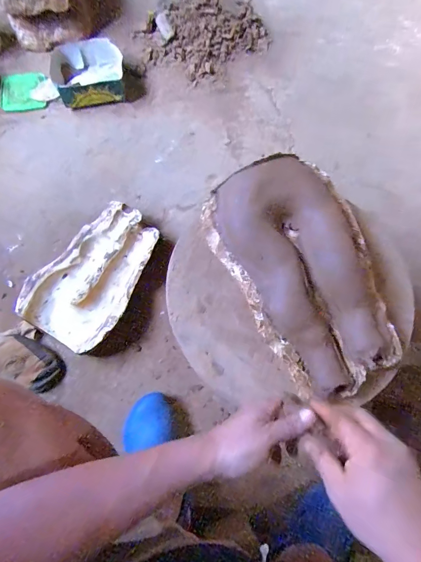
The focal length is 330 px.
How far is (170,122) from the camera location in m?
1.006

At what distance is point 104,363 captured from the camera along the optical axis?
0.768 metres

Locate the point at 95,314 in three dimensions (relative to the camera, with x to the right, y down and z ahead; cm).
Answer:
(-27.0, 7.8, 76.9)

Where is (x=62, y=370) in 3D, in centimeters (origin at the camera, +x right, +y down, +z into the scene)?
(-33.5, 20.1, 73.8)

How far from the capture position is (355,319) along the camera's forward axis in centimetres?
48.6

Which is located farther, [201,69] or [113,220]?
[201,69]

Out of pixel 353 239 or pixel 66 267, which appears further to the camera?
pixel 66 267

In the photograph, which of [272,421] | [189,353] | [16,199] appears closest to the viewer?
[272,421]

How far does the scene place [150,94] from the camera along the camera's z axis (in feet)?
3.300

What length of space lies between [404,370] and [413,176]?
64.9 centimetres

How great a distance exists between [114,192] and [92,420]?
1.928 feet

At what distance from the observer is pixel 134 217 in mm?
820

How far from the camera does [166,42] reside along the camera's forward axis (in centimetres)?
102.9

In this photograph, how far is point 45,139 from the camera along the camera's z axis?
3.226 ft

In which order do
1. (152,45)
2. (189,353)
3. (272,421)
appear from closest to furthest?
(272,421) → (189,353) → (152,45)

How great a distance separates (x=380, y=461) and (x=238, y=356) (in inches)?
9.34

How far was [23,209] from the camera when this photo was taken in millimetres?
927

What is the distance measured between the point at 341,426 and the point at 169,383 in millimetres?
520

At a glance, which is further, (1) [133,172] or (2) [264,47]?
(2) [264,47]

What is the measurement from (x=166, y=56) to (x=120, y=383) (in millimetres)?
975

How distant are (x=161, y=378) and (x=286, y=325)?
425 mm

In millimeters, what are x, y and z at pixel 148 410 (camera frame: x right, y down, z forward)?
(-133, 279, 704)

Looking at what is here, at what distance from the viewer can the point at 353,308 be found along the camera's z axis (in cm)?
49.1
